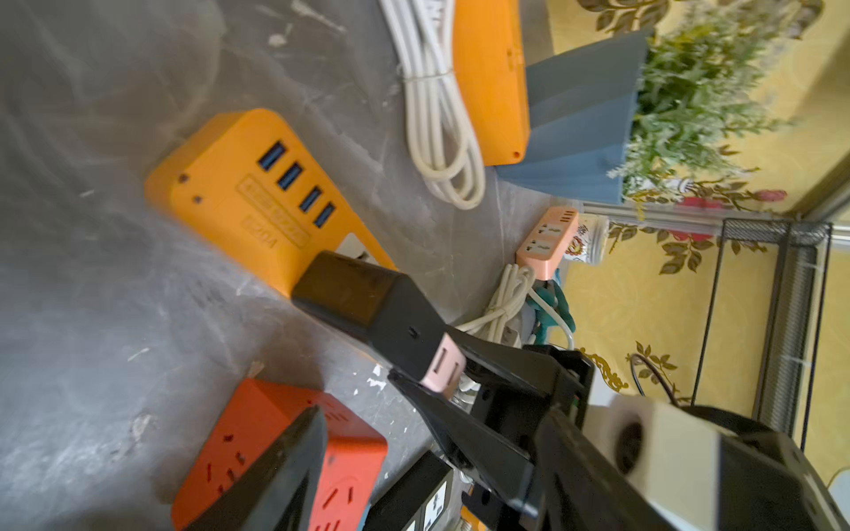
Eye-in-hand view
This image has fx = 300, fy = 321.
> Suppose the orange socket strip at 231,193 is pushed on its left side, camera view. Does it slide toward the black plug at 368,304?
yes
> If a scanner swept across the photo starting from its left edge, which would it reach first, the orange socket strip at 231,193 or the black plug at 368,304?
the orange socket strip
